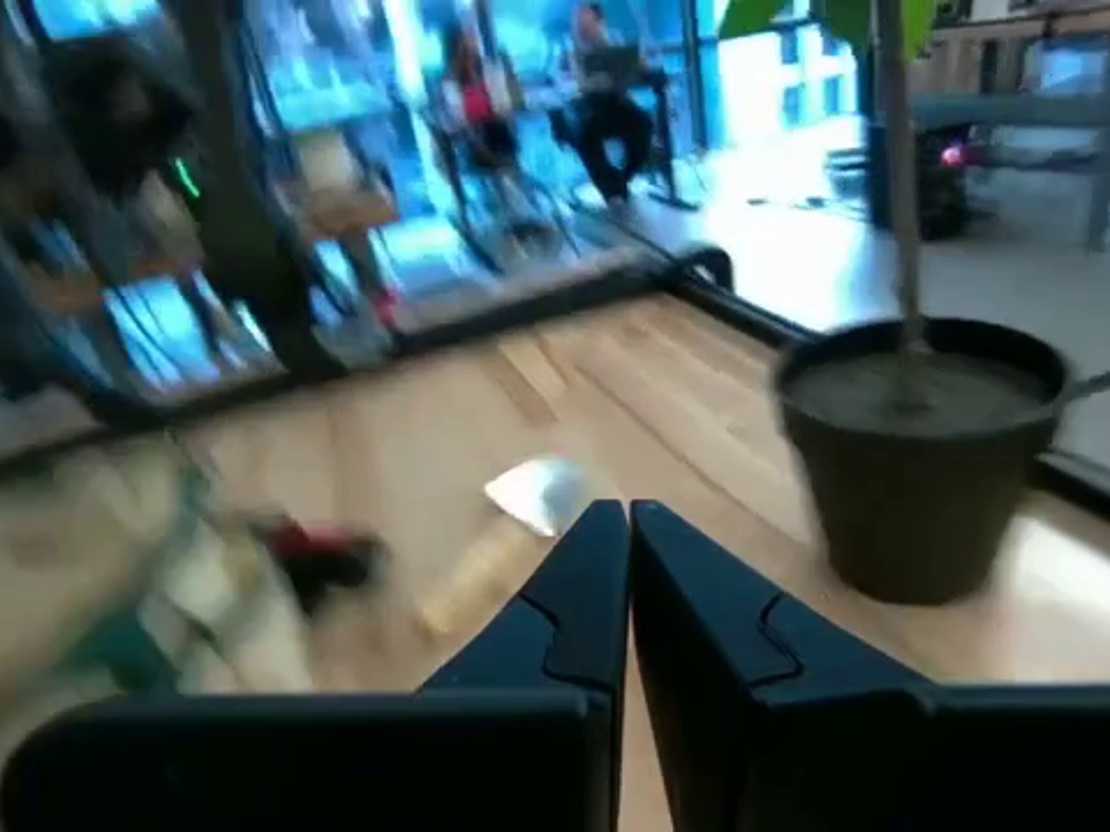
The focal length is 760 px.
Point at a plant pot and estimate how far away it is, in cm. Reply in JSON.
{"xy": [919, 470], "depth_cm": 29.0}
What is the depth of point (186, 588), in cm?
23.2
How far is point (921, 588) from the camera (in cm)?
32.9
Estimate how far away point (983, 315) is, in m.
2.53
